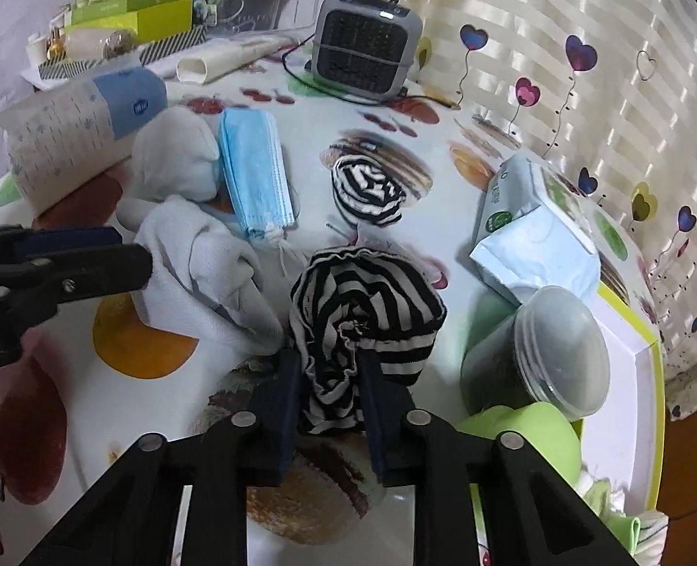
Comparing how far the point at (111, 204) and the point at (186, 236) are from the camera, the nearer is the point at (186, 236).
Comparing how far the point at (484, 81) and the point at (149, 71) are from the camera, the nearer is the point at (149, 71).
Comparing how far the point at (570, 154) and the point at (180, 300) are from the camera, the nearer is the point at (180, 300).
